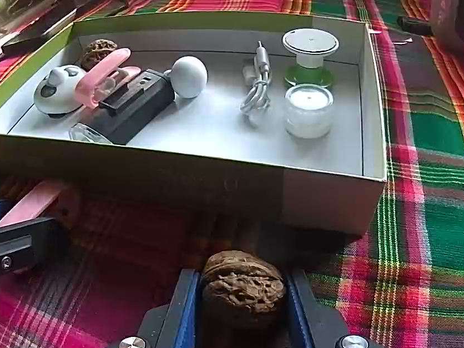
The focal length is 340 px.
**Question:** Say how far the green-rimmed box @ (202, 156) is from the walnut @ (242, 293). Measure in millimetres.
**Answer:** 52 millimetres.

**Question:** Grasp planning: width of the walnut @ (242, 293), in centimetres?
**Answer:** 2.7 centimetres.

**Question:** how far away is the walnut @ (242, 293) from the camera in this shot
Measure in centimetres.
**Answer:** 10.5 centimetres.

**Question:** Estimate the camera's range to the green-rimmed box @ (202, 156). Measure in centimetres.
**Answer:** 12.6 centimetres.

